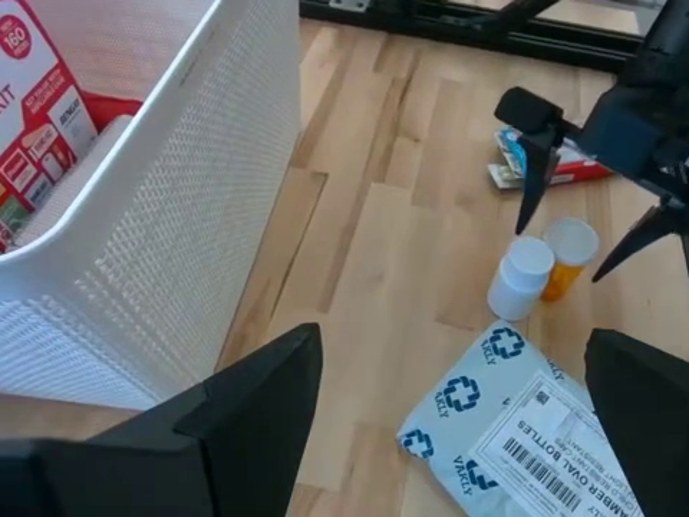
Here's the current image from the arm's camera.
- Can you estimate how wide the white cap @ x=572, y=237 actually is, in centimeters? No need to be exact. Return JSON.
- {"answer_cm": 4}
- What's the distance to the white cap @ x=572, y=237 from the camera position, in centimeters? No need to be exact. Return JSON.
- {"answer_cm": 39}
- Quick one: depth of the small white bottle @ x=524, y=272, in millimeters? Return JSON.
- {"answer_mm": 363}
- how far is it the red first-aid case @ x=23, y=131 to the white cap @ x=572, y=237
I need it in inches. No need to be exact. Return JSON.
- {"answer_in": 18}
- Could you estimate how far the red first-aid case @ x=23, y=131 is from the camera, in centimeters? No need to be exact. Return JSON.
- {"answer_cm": 37}
